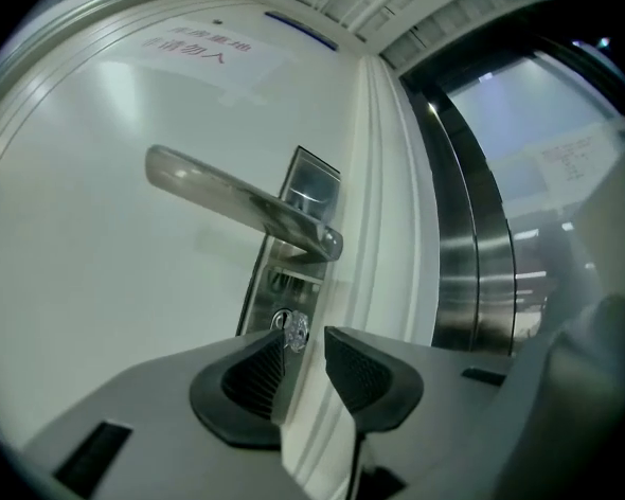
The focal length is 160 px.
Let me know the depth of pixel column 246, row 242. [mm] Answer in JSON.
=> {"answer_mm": 136}
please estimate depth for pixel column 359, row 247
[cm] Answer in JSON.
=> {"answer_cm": 17.0}
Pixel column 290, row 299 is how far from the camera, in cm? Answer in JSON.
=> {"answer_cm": 14.4}
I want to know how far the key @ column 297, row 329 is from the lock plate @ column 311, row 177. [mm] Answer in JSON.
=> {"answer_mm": 168}
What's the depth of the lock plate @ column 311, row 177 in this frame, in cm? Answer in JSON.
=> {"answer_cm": 18.1}
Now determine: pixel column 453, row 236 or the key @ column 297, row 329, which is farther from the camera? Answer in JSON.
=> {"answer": "pixel column 453, row 236"}
